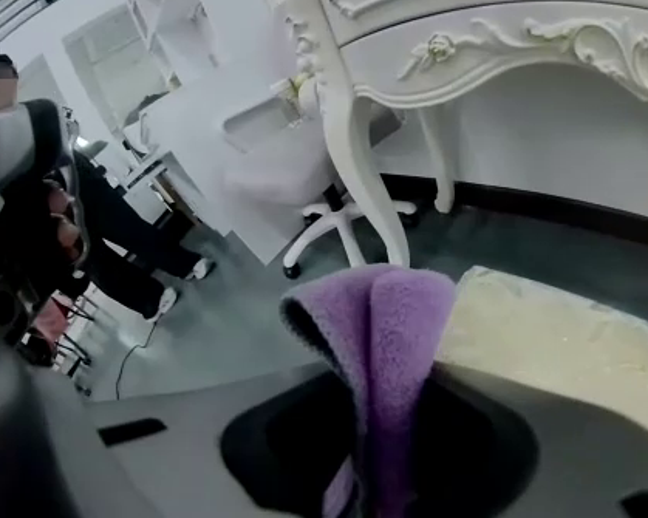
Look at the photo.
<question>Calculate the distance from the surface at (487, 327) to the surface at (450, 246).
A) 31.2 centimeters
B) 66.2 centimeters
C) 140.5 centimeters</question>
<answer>B)</answer>
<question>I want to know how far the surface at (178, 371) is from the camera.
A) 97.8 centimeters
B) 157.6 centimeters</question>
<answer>A)</answer>
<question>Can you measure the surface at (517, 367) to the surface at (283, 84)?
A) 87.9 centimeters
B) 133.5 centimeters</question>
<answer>A)</answer>
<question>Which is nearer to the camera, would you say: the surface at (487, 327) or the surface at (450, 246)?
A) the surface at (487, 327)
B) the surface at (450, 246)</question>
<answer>A)</answer>
